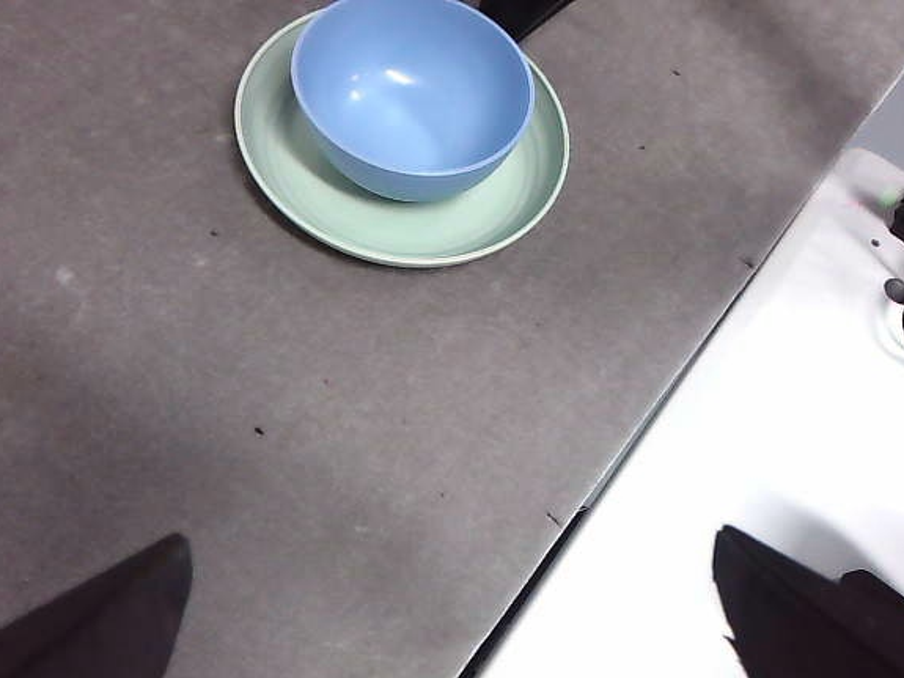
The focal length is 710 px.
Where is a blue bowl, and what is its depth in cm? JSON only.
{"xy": [414, 90], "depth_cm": 46.2}
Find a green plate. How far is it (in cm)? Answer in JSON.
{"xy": [434, 235], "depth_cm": 42.9}
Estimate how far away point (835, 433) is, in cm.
42.2
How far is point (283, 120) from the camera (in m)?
0.437
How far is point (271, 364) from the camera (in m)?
0.380
